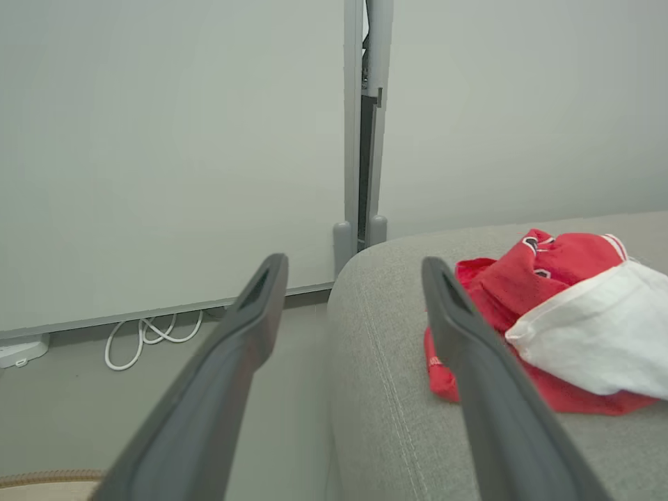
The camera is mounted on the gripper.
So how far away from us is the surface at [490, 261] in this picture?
approx. 13.8 in

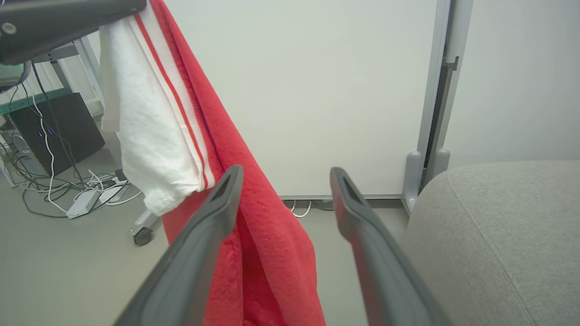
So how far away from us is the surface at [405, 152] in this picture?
approx. 26.1 in

